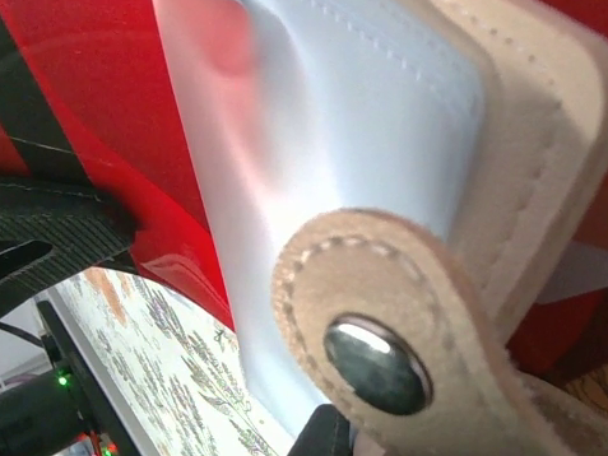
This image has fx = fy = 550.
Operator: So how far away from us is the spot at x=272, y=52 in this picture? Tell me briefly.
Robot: Looks like 7.3 cm.
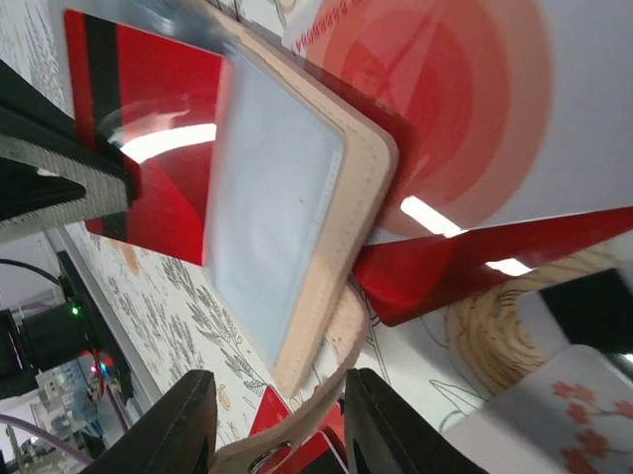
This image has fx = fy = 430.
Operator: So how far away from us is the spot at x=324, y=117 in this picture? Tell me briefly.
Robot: Looks like 9.4 cm.
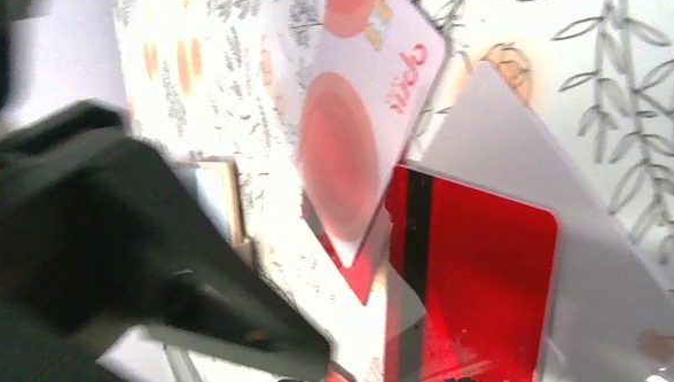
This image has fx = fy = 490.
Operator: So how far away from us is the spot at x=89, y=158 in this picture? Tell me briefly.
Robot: Looks like 13.4 cm.
